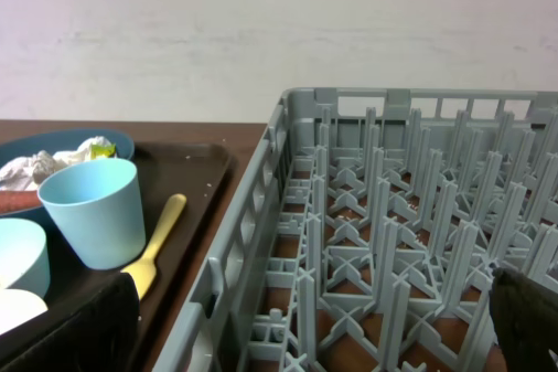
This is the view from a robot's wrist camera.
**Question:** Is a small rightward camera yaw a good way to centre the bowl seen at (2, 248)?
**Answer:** No.

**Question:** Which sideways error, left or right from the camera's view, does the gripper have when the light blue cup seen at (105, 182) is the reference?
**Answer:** Right.

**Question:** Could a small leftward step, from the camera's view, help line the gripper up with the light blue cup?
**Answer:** Yes.

